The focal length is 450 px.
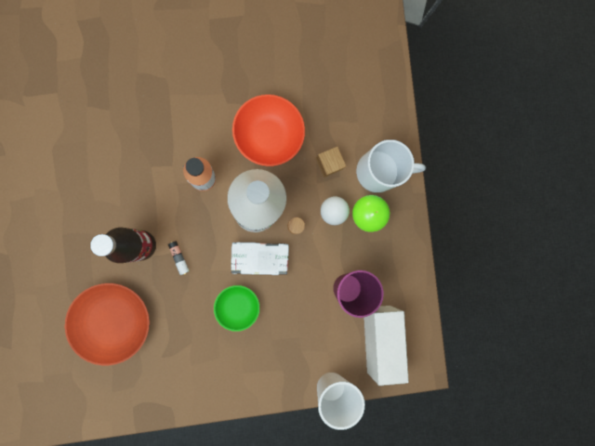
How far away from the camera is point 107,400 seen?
86.2cm

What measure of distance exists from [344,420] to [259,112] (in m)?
0.61

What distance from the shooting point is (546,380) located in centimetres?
188.0

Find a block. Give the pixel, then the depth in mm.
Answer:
[386, 346], 836 mm

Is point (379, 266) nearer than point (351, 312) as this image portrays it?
No

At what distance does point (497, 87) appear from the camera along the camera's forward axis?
192.6cm

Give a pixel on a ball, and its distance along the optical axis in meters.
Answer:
(335, 210), 0.869 meters

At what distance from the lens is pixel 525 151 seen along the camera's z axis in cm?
192.3

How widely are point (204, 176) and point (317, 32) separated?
40.4cm

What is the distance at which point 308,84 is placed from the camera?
934mm

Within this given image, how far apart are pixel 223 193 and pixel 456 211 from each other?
1266mm

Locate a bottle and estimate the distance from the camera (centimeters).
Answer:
(199, 174), 76.5 centimeters

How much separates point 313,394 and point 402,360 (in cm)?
19.5

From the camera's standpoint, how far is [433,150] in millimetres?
1882

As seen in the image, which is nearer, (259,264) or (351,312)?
(351,312)

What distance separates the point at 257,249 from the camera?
884 millimetres

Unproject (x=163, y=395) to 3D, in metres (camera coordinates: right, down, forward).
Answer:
(-0.260, 0.334, 0.873)

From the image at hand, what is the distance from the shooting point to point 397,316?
0.84m

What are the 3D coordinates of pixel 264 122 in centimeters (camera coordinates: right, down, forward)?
(-6.7, -20.5, 91.6)

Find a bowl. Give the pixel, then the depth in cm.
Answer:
(107, 324), 86.5 cm
